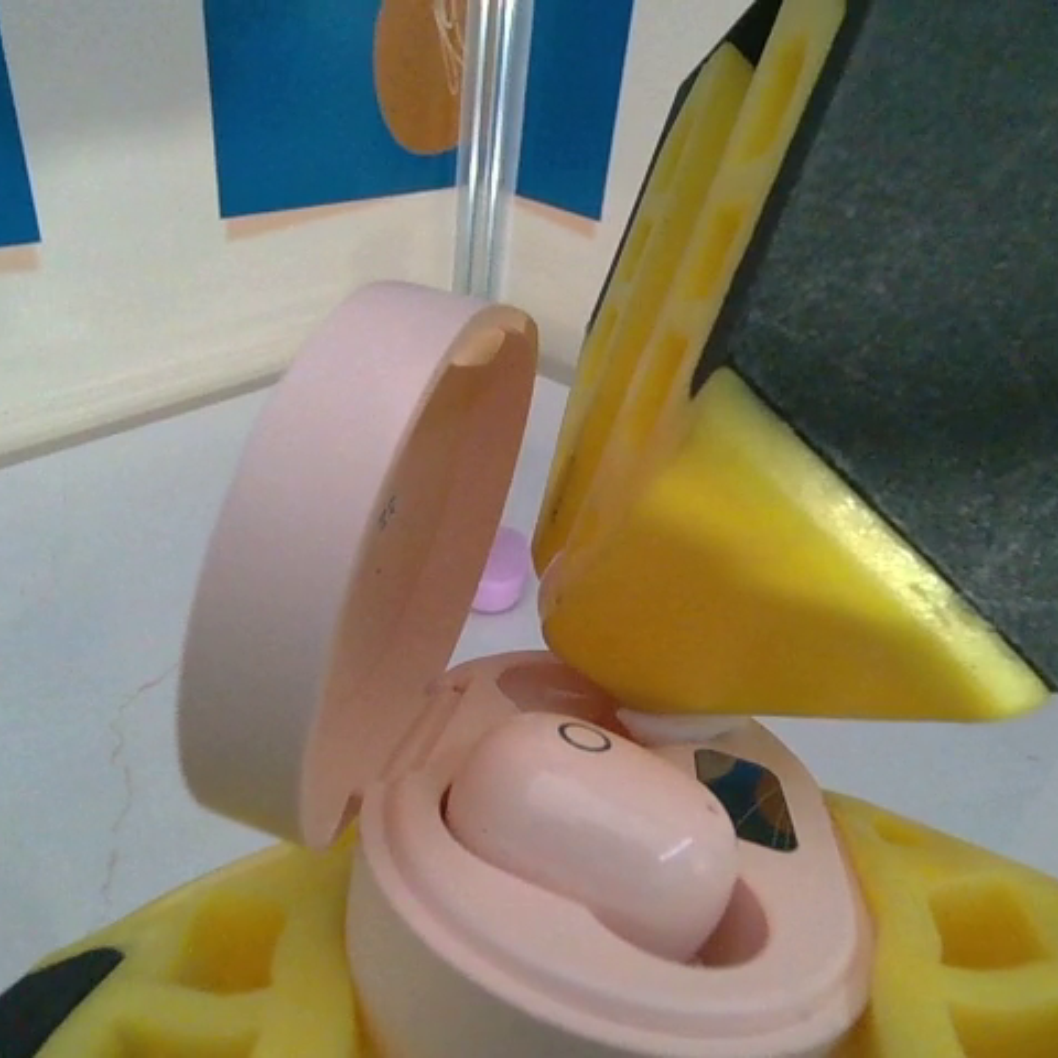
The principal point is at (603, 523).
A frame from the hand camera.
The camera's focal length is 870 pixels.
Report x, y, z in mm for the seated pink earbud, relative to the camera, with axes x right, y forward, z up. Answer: -3, 59, -19
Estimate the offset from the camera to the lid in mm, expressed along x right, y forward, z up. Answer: -13, 46, 0
